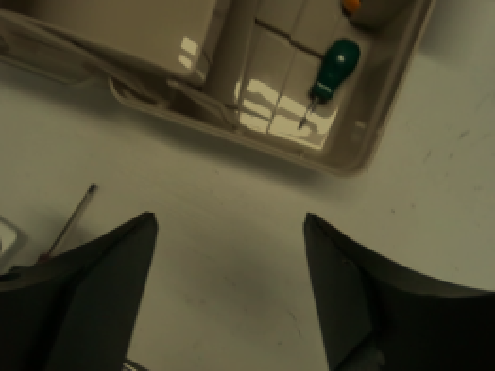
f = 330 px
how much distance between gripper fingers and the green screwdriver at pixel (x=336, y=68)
Approximately 9.2 in.
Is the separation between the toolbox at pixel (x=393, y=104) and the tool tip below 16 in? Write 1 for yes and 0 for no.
1
